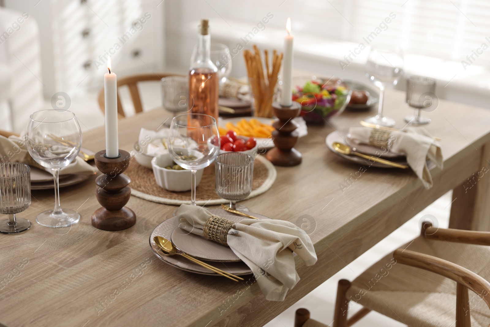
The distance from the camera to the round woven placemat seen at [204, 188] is 1.82m.
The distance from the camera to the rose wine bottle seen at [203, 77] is 1.94m.
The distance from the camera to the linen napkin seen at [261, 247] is 1.47m.
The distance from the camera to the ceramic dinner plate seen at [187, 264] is 1.48m.
